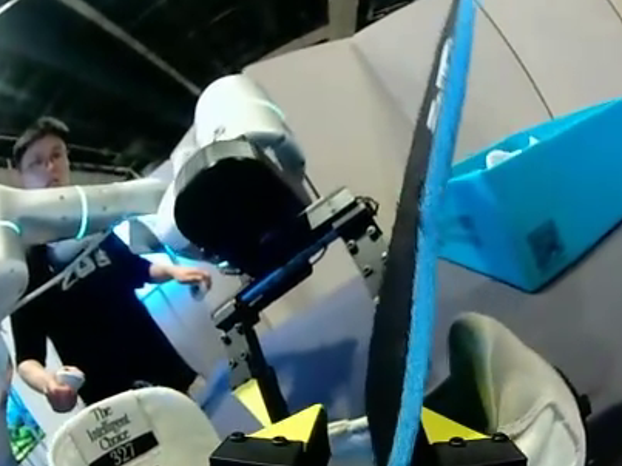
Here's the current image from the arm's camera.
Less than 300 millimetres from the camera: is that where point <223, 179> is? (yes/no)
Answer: yes
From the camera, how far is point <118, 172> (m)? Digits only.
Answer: 5.690
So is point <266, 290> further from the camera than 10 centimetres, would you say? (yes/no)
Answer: yes
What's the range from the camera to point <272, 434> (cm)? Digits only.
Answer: 8.6
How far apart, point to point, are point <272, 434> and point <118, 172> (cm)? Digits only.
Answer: 698.2
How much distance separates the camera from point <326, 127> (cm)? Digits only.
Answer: 169.9
